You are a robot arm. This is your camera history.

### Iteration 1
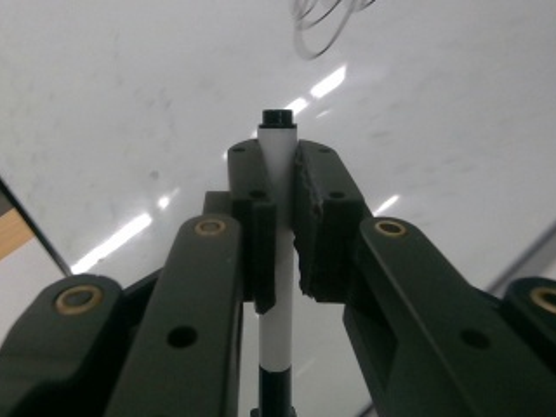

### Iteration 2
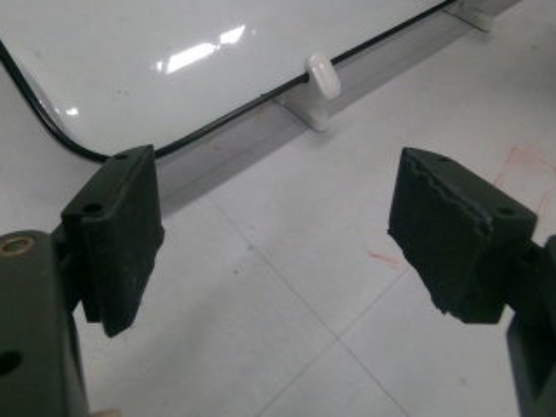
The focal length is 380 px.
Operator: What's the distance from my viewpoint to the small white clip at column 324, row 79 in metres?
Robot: 0.178
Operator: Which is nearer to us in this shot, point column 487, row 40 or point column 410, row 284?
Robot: point column 410, row 284
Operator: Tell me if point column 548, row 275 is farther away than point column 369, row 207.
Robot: no
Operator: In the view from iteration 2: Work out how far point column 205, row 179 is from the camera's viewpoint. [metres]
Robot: 0.176
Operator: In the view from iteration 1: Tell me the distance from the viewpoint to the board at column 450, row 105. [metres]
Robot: 0.200
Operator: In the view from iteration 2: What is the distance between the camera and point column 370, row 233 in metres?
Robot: 0.172
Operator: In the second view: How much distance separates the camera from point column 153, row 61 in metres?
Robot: 0.141
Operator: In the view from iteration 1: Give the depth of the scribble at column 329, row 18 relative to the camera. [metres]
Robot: 0.190
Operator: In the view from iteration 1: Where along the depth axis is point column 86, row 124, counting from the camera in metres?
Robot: 0.159
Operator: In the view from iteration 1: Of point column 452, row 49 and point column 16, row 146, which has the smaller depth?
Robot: point column 16, row 146
